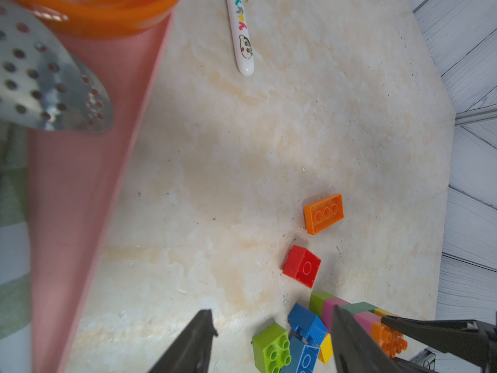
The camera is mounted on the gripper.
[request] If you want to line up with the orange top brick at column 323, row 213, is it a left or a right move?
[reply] right
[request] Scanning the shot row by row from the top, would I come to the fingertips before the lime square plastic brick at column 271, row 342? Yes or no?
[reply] Yes
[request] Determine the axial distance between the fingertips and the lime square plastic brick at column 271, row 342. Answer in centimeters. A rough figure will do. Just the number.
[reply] 6
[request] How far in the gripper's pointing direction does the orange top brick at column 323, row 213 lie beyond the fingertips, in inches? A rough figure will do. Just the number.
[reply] 6
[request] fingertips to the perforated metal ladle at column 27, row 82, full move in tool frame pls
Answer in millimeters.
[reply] left 82, up 89 and forward 18
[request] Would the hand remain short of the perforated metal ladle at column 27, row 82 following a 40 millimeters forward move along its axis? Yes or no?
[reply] No
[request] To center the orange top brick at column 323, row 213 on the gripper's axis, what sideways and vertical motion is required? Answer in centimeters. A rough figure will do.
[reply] right 7 and down 4
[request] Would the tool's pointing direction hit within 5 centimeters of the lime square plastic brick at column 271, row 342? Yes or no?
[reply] No
